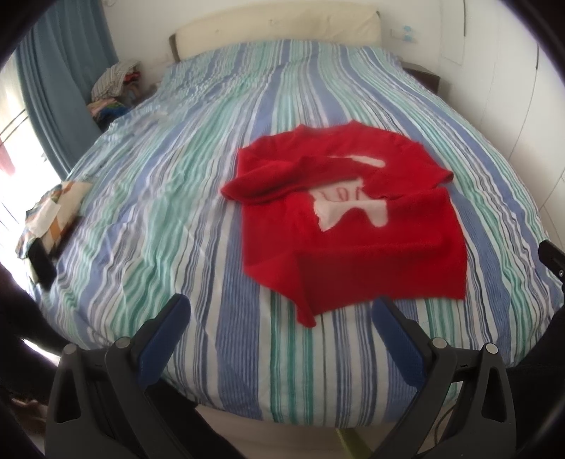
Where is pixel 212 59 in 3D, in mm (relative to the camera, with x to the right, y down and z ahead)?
(-492, -1259, 1140)

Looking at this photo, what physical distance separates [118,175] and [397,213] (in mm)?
715

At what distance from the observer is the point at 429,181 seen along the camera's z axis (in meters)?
0.33

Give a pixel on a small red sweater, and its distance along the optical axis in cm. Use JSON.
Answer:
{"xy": [353, 226], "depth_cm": 30.5}

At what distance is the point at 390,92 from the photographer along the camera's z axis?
2.106 feet

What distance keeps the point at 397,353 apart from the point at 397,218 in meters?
0.27

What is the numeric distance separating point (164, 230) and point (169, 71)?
5.737ft

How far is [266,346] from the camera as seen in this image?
0.748 ft

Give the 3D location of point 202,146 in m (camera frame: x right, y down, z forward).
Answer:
(-0.200, -0.224, 0.503)

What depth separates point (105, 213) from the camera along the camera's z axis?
0.41 meters

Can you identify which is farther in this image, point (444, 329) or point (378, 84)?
point (378, 84)

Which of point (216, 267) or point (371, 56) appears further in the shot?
point (371, 56)

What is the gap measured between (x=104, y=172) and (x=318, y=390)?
0.83m

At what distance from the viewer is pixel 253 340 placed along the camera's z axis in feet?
0.76

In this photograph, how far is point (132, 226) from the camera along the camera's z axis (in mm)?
369

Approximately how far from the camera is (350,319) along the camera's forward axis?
0.23 m

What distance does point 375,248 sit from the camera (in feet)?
0.91

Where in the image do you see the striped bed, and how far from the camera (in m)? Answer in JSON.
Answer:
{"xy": [177, 198], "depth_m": 0.395}

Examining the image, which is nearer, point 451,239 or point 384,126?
point 451,239

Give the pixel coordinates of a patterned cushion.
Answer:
[53, 212]

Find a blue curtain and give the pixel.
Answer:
(60, 78)
